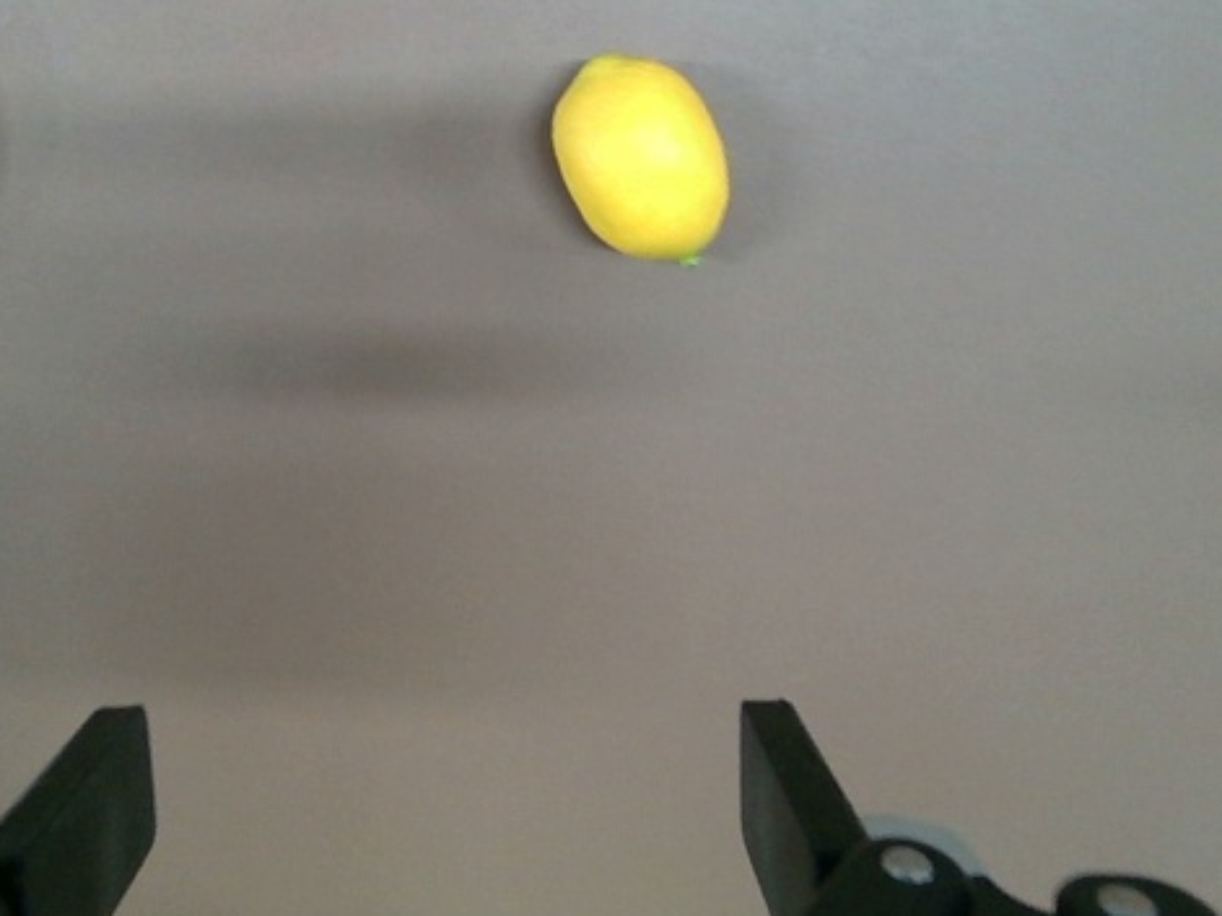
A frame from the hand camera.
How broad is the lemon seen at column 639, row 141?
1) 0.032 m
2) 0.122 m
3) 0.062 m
3

